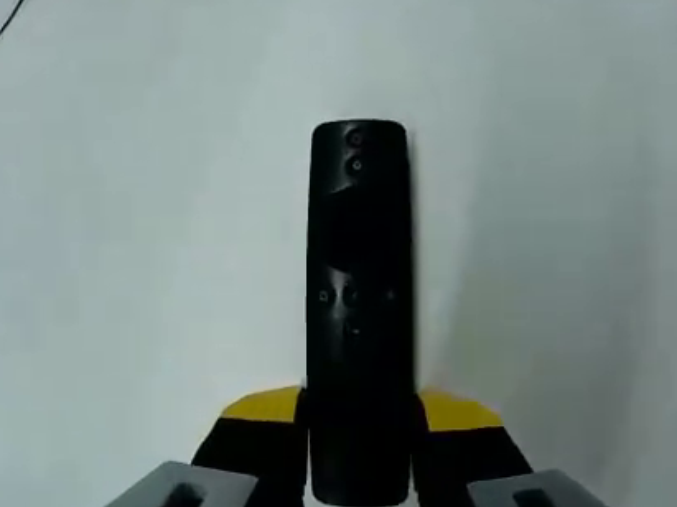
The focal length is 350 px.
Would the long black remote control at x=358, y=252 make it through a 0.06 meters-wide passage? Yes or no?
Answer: Yes
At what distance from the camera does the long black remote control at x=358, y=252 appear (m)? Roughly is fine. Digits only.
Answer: 0.11
